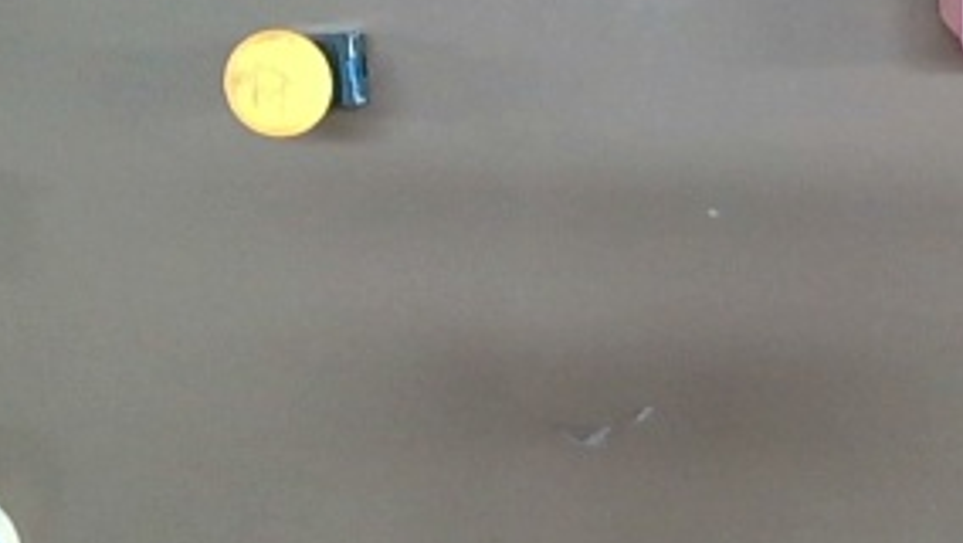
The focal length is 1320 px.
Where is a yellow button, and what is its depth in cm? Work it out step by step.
Location: (276, 69)
Opposite edges: (225, 84), (330, 84)
Size in the image = 330 - 225 = 105 px
Physical size ≈ 3.9 cm
Distance = focal length × physical size / size in the image = 1320 × 3.9 / 105 = 49.0 cm
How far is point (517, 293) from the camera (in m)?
0.565
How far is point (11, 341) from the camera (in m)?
0.572
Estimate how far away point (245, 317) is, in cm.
56.9
